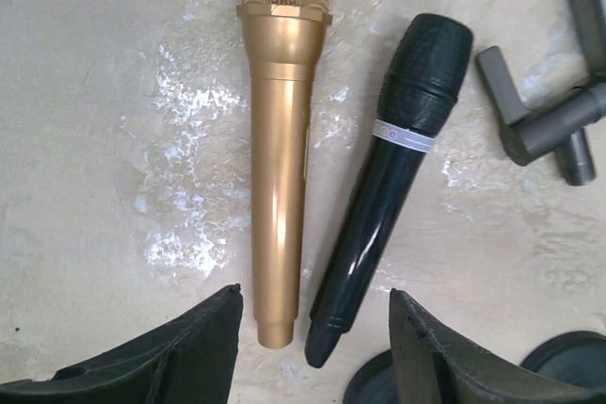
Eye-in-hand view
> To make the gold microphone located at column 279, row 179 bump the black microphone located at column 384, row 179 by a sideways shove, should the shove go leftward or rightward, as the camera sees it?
rightward
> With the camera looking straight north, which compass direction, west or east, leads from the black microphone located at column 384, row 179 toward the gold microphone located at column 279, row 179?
west
